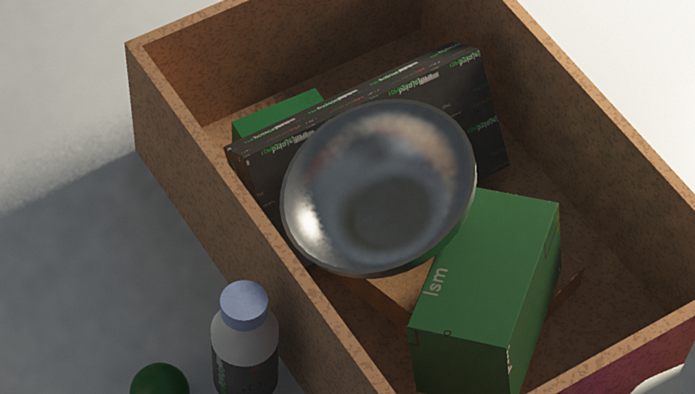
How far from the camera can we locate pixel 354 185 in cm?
114.7

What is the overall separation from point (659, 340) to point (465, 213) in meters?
0.145

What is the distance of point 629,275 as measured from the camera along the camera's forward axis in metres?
1.202

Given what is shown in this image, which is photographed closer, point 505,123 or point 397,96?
point 397,96

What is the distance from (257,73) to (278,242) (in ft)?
0.753

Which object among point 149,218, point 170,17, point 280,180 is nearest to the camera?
point 280,180

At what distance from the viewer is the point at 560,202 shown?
4.065 feet

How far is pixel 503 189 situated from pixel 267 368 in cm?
25.8

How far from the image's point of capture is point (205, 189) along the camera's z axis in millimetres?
1140

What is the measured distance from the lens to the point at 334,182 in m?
1.146

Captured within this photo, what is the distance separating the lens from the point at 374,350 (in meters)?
1.157

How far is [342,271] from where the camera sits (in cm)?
106.9

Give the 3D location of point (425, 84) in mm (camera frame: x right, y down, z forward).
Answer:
(55, -79, 1181)

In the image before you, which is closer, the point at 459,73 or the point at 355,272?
the point at 355,272

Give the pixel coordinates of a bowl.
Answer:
(379,189)

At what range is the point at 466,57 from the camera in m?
1.192

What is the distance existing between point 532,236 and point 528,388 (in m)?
0.119

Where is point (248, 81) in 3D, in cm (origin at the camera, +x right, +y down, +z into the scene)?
(-7.4, -8.7, 126.0)
